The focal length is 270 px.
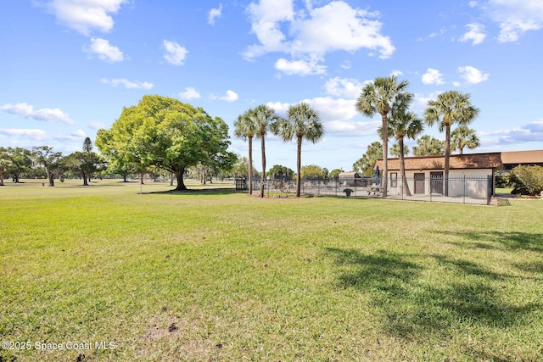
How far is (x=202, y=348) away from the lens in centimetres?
269

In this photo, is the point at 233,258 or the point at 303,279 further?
the point at 233,258

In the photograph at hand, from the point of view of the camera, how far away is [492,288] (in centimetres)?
407

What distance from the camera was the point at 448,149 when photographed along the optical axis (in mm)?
24062

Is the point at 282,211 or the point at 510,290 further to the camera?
the point at 282,211

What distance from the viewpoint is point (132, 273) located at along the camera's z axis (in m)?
4.68

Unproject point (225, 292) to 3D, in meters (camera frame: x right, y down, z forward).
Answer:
(-0.66, 1.59, 3.90)

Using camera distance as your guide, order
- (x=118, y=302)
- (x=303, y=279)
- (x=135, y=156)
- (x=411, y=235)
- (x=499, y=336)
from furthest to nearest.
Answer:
(x=135, y=156) → (x=411, y=235) → (x=303, y=279) → (x=118, y=302) → (x=499, y=336)

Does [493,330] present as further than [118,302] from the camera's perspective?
No

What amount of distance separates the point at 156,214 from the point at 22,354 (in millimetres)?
9915

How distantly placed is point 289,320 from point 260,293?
787mm

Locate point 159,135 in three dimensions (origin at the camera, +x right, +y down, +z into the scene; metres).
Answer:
(-11.54, -4.74, 28.41)

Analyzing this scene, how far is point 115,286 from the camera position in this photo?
412 centimetres

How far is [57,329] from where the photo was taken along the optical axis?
9.77 feet

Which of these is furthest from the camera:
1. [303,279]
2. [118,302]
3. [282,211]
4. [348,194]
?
[348,194]

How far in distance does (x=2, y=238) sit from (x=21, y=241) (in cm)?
78

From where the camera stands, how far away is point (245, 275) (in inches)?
180

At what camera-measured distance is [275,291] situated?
396 centimetres

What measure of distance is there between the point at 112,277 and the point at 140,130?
2617cm

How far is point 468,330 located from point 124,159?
31.5 meters

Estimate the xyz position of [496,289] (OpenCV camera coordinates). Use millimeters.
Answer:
(3324, 1603, 4055)

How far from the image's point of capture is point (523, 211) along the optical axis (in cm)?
1308

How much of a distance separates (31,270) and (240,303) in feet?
13.0
